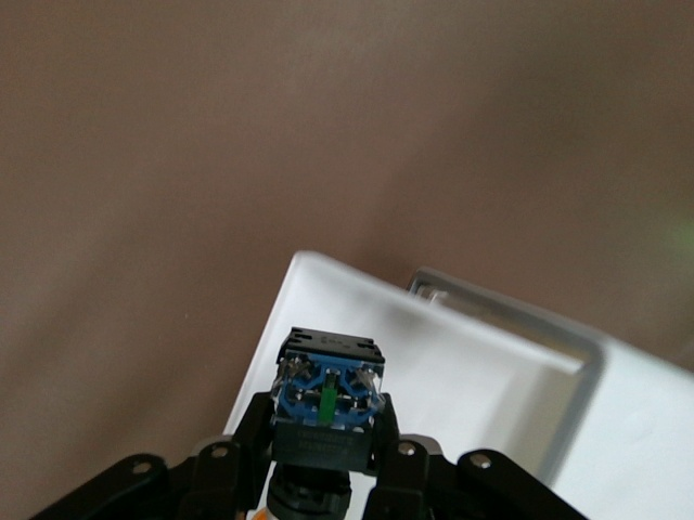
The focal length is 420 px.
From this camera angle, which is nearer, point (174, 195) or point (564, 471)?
point (564, 471)

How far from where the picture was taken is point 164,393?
450 millimetres

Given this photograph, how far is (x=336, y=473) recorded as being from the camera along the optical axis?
14.2cm

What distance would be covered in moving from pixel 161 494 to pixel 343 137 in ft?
1.271

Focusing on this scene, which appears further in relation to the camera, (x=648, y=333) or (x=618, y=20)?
(x=648, y=333)

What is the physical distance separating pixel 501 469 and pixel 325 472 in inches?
2.45

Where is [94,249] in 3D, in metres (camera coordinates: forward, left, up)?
(0.417, 0.255, 0.012)

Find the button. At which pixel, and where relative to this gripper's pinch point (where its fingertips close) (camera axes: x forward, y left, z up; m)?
(326, 403), offset (-0.029, -0.004, 0.014)

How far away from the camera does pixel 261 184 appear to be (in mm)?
434

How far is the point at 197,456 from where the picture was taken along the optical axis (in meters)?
0.114

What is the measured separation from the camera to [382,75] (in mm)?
437

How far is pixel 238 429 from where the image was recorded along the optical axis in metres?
0.132

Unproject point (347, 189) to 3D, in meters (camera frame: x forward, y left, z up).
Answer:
(0.449, 0.002, 0.078)

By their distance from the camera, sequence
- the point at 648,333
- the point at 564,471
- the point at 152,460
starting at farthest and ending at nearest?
1. the point at 648,333
2. the point at 564,471
3. the point at 152,460

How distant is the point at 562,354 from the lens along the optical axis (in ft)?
0.725

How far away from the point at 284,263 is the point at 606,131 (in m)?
0.404

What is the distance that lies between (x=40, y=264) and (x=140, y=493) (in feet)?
1.327

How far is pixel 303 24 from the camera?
1.371 feet
